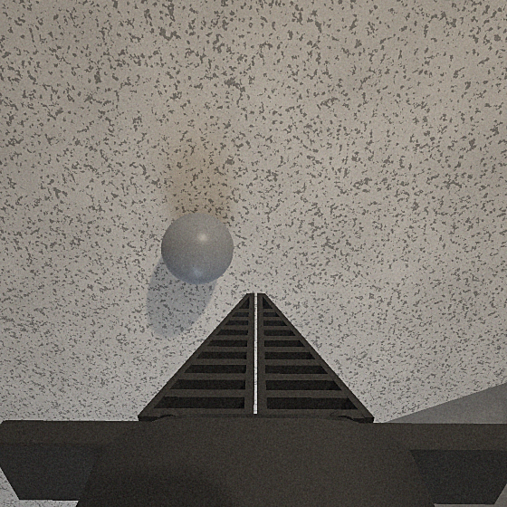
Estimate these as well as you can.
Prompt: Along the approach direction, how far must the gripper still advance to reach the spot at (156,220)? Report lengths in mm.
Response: 82 mm forward.

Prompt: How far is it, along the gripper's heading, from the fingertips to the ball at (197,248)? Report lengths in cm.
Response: 4 cm.

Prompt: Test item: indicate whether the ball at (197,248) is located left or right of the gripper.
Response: Left for the ball at (197,248).

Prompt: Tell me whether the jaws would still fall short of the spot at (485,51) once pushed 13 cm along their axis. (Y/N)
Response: N

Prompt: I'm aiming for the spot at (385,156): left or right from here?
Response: It's right for the spot at (385,156).

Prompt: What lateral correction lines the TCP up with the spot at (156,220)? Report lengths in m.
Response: 0.06 m left.

